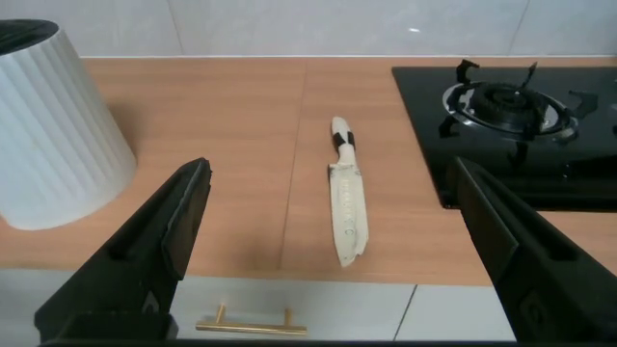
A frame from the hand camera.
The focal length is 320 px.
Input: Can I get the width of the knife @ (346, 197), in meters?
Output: 0.042 meters
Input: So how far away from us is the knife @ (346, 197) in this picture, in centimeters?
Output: 38.8 centimeters
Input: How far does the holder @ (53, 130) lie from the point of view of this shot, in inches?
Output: 12.8 inches
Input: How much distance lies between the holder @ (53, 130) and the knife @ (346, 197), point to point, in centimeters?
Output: 32.7 centimeters
